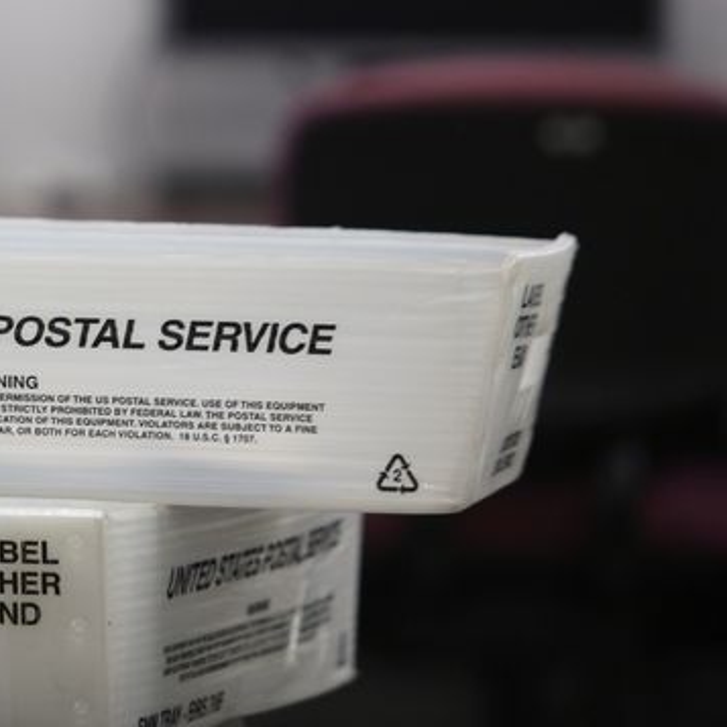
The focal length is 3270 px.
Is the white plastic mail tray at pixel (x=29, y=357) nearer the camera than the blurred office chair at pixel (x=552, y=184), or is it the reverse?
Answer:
Pretty sure it's the white plastic mail tray.
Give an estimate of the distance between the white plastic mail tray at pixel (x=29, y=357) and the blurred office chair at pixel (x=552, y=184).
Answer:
1.8 m
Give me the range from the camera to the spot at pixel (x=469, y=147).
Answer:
Roughly 3.4 m from the viewpoint.
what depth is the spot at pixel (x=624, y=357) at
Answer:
I'd say 3.5 m.
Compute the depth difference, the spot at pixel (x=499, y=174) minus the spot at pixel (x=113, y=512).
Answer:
1.7 m more distance.
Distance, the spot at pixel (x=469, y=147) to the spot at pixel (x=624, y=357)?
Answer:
About 0.3 m apart.
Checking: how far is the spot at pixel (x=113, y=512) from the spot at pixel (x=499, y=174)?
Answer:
Somewhere around 1.8 m.
